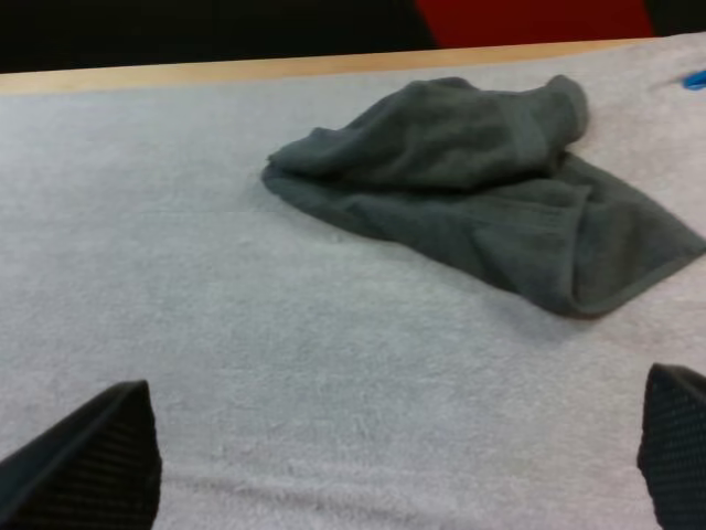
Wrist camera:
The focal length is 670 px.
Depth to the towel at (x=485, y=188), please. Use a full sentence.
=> The camera depth at the towel at (x=485, y=188) is 524 millimetres.
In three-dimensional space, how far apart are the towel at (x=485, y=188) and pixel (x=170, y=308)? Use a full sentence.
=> The real-world distance between the towel at (x=485, y=188) and pixel (x=170, y=308) is approximately 268 millimetres.
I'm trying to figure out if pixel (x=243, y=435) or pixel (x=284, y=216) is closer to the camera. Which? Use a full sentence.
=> Between pixel (x=243, y=435) and pixel (x=284, y=216), the one closer to the camera is pixel (x=243, y=435).
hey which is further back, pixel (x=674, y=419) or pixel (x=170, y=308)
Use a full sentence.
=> In this photo, of pixel (x=674, y=419) and pixel (x=170, y=308), the more distant one is pixel (x=170, y=308).
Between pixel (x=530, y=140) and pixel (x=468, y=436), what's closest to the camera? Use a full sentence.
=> Between pixel (x=530, y=140) and pixel (x=468, y=436), the one more in the foreground is pixel (x=468, y=436).
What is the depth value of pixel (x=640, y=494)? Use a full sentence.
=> The distance from the camera to pixel (x=640, y=494) is 390 millimetres.
